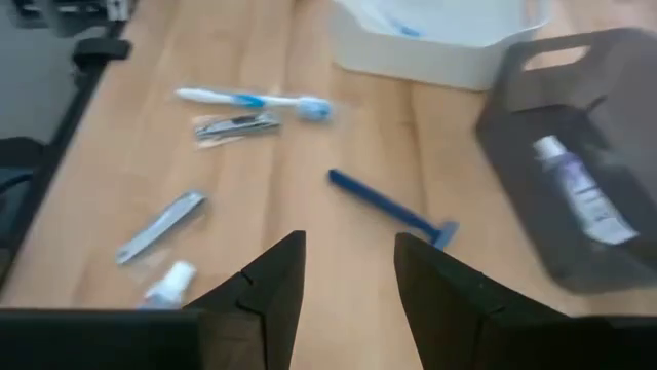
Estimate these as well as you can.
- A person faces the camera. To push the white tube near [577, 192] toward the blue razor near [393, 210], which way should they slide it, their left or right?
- right
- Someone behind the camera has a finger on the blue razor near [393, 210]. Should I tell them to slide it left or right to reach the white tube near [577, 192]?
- right
